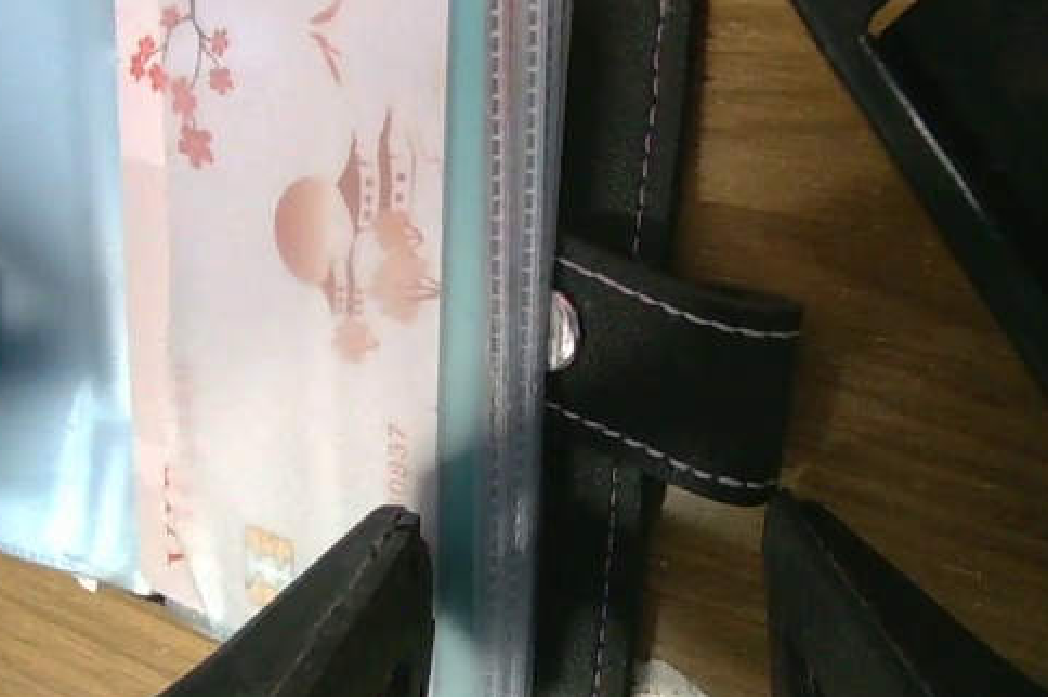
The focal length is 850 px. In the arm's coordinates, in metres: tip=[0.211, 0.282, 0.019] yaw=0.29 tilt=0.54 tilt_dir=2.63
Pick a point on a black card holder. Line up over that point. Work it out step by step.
Black card holder: pixel (670, 395)
Spot straight below the gripper: (608, 544)
Gap right in the image ≈ 0.009 m
Gap up in the image ≈ 0.019 m
Image right, in the arm's axes = (cos(yaw), sin(yaw)) = (cos(0.29), sin(0.29)) = (0.958, 0.286)
Image up, in the arm's axes = (-sin(yaw), cos(yaw)) = (-0.286, 0.958)
Move = gap right × image right + gap up × image up = 0.009 × (0.958, 0.286) + 0.019 × (-0.286, 0.958) = (0.003, 0.021) m
New position = tip + move = (0.211, 0.282) + (0.003, 0.021) = (0.214, 0.303) m
Length of the move = √(0.003² + 0.021²) = 0.021 m
Lined up to begin with (within 0.02 m)? 0.021 ≥ 0.02, so no
